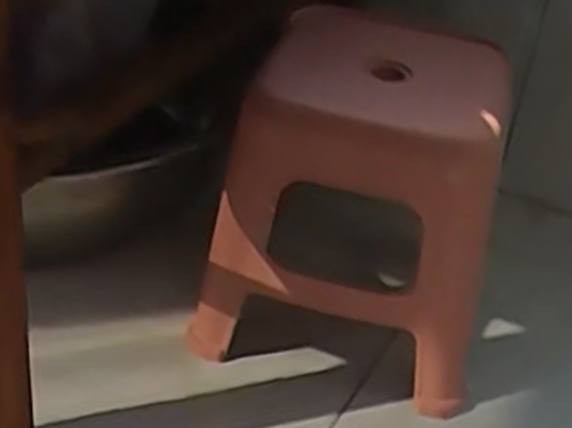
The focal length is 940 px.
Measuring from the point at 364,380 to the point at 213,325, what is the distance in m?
0.166

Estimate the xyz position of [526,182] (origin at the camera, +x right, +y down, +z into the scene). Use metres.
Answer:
(0.366, -0.048, 1.432)

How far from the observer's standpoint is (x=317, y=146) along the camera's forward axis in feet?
2.717

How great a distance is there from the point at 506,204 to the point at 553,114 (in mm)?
147

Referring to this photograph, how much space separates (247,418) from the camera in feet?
3.054

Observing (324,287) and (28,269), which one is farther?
(28,269)

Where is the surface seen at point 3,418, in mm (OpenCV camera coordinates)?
(-244, 177, 819)

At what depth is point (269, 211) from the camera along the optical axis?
2.975 ft

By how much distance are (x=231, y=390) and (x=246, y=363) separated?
3.6cm

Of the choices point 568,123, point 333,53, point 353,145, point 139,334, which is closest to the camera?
point 353,145

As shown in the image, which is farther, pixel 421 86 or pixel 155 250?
pixel 155 250

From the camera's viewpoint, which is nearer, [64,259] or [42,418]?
[42,418]

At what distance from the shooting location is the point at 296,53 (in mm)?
905

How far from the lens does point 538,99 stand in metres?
1.328

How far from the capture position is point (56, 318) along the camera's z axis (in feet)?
3.591

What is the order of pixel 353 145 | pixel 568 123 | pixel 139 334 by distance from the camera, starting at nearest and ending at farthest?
1. pixel 353 145
2. pixel 139 334
3. pixel 568 123

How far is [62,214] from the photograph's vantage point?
99.6 cm

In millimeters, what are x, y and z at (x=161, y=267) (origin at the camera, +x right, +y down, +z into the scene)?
(-142, 62, 1079)

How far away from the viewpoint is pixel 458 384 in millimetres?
966

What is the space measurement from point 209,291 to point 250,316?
0.049 m

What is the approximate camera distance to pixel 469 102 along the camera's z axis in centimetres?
98.7

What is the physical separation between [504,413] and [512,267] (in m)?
0.383

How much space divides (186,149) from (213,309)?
0.556 ft
